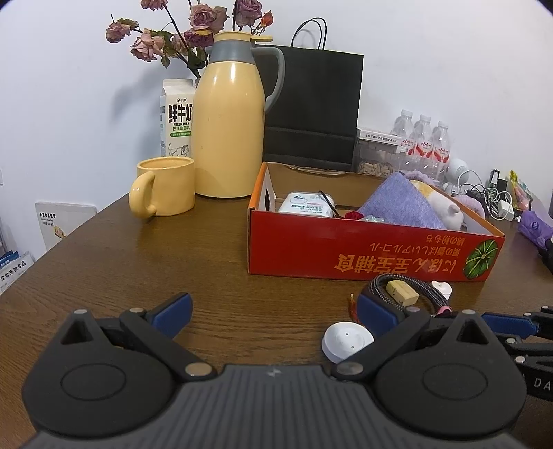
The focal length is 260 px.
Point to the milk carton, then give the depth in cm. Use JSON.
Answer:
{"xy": [177, 119], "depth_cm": 47.6}

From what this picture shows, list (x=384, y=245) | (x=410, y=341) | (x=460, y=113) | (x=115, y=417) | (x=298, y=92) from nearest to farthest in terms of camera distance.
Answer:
(x=115, y=417) → (x=410, y=341) → (x=384, y=245) → (x=298, y=92) → (x=460, y=113)

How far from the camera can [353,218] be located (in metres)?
0.323

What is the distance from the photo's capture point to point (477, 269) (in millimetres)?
251

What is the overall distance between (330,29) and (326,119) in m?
0.281

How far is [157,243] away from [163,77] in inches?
21.89

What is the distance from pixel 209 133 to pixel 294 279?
28.8 cm

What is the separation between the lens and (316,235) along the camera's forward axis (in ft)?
0.757

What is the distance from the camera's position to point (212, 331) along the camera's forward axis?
18.4 cm

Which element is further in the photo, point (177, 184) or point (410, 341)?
point (177, 184)

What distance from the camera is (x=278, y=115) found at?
0.534 meters

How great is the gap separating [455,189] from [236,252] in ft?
2.222

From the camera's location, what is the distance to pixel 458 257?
242mm

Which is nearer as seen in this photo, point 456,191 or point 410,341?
point 410,341

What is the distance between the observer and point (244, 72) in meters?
0.378

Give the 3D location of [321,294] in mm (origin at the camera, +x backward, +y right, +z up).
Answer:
(-236, 44, -60)

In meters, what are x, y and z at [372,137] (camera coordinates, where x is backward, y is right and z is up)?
(-0.488, 0.204, 0.195)

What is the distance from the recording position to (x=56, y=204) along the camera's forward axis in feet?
2.468
